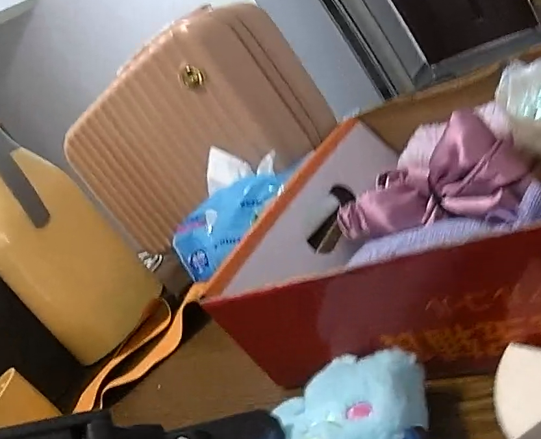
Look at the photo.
* **pixel (x=149, y=297) farther than pixel (x=504, y=105) by:** 28.4 centimetres
* **pixel (x=419, y=139)-the yellow jug at (x=59, y=245) closer to camera:** pixel (x=419, y=139)
* **depth at pixel (x=150, y=220):** 63.4 centimetres
* **Euclidean distance pixel (x=149, y=297) to the yellow jug at (x=59, y=245):** 12.2 centimetres
* **pixel (x=369, y=86) z-depth:** 344.0 centimetres
* **camera proximity pixel (x=57, y=232) vs pixel (x=373, y=125):** pixel (x=373, y=125)
